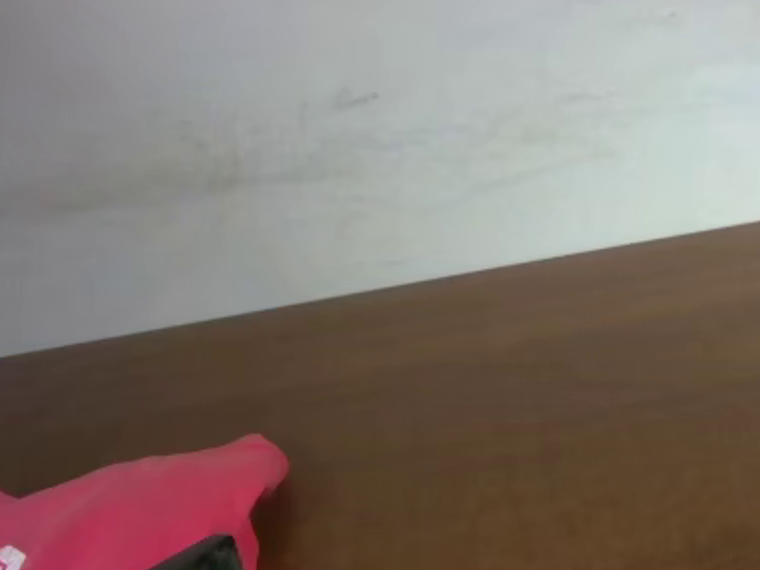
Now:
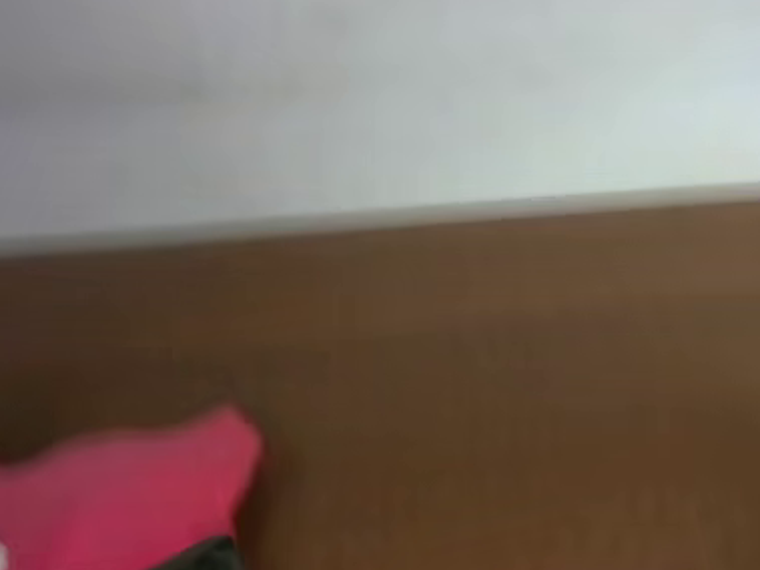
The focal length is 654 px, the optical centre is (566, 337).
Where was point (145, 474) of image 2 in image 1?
[167, 485]
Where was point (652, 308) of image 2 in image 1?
[675, 324]
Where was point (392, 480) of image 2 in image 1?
[418, 491]
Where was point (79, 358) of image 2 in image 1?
[118, 423]
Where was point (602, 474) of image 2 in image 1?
[638, 463]
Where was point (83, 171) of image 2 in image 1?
[133, 267]
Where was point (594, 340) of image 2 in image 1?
[619, 355]
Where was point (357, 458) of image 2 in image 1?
[383, 476]
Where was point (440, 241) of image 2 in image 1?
[463, 298]
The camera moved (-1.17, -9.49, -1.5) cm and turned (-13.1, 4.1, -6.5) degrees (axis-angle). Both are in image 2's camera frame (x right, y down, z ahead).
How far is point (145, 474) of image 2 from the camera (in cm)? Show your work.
Same point in image 1: (167, 485)
Lens distortion: small
With the camera's turn undone = (167, 485) rotated by (13.1, -4.1, 6.5) degrees = (101, 287)
Shift in y = 287 − 474 = -187 px
Pixels from centre = 287 − 337 = -50 px
Depth = (focal length × move down − pixels from centre × move ahead) / shift = (654 × (-9.49) − (-50) × (-1.5)) / (-187) = (-6206.46 − 75) / (-187) = -6281.46 / (-187) = 33.6 cm
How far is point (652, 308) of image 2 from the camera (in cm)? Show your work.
Same point in image 1: (675, 324)
Lens distortion: small
With the camera's turn undone = (675, 324) rotated by (13.1, -4.1, 6.5) degrees = (639, 182)
Shift in y = 182 − 308 = -126 px
Pixels from centre = 182 − 337 = -155 px
Depth = (focal length × move down − pixels from centre × move ahead) / shift = (654 × (-9.49) − (-155) × (-1.5)) / (-126) = (-6206.46 − 232.5) / (-126) = -6438.96 / (-126) = 51.1 cm
